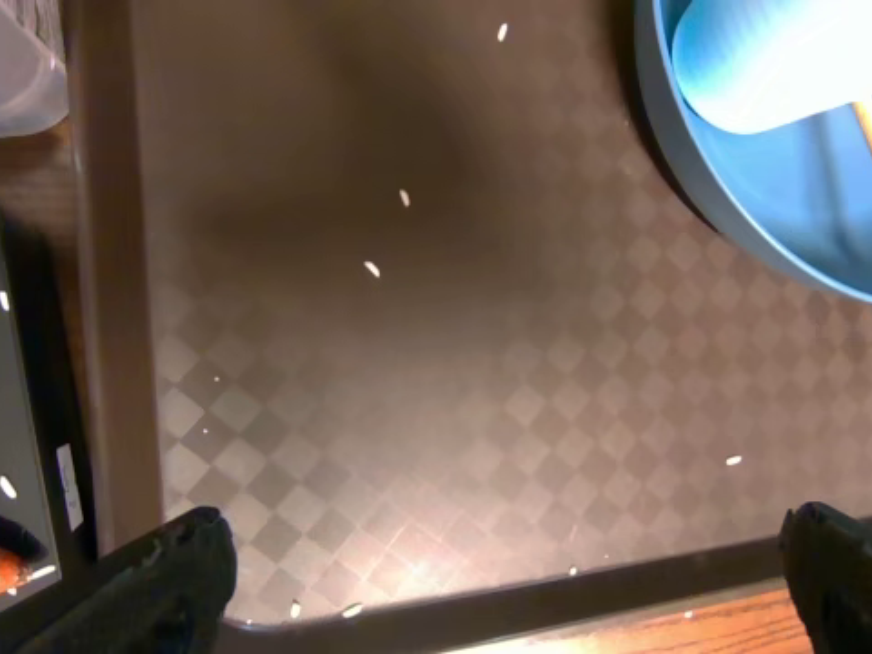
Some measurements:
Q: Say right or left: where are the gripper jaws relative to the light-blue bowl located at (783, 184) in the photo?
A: left
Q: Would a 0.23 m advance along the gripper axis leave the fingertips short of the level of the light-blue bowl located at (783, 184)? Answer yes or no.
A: no
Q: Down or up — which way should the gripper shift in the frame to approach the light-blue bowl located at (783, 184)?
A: up
